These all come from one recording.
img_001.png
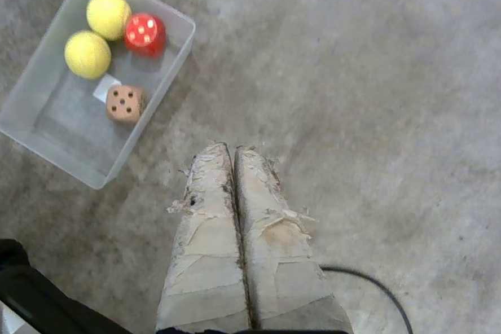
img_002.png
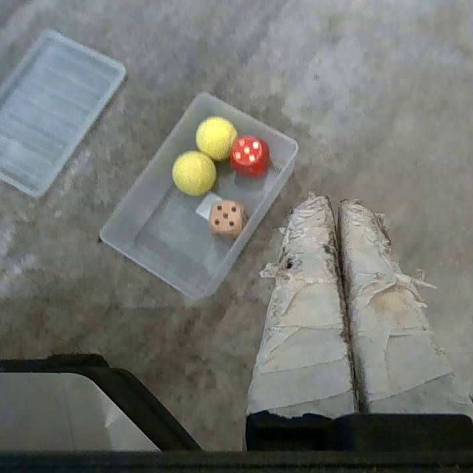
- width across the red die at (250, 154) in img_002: 6.1 cm
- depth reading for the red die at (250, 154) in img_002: 63.6 cm
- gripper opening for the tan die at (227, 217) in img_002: 5.3 cm
